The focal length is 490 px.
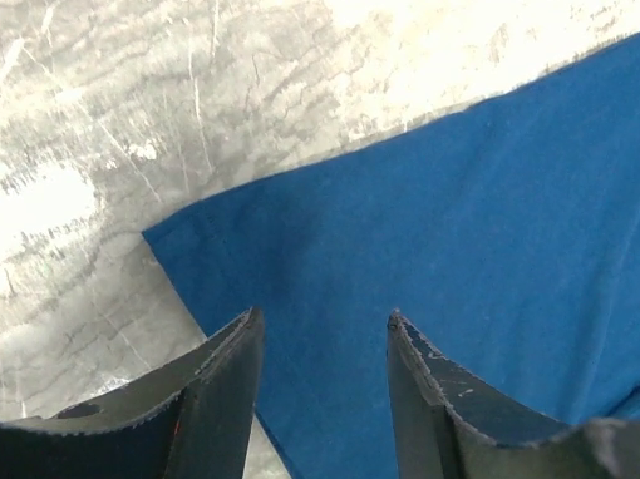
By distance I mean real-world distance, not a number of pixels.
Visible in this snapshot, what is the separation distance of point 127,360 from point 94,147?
0.083 meters

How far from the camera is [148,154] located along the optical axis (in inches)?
7.56

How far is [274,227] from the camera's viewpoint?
0.210 m

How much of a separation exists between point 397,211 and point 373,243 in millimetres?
19

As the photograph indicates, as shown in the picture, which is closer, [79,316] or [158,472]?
[158,472]

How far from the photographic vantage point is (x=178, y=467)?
3.01 inches

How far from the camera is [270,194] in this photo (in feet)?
0.683

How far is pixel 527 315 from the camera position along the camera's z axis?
26.0cm

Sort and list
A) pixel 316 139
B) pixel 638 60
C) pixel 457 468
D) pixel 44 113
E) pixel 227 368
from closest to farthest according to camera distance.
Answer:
pixel 457 468
pixel 227 368
pixel 44 113
pixel 316 139
pixel 638 60

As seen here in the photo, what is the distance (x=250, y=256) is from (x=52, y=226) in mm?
74

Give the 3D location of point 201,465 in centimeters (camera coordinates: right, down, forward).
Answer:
(-2.2, 4.1, 8.8)

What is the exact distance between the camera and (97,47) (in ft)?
0.601

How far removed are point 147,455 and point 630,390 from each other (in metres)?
0.325

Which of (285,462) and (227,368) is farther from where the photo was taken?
(285,462)

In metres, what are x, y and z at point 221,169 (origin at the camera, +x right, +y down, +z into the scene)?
(-0.039, -0.028, 0.202)

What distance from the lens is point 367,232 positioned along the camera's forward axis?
8.79 inches

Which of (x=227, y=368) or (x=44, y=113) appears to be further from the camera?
(x=44, y=113)

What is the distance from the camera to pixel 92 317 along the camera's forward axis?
0.191 m

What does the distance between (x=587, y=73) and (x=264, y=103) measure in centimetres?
17.5

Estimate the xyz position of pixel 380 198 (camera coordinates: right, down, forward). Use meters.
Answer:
(0.028, -0.018, 0.224)

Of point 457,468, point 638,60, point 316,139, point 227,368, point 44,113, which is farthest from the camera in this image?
point 638,60

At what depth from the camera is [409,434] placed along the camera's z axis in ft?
0.323

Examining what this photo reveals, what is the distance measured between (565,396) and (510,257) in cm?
9.5
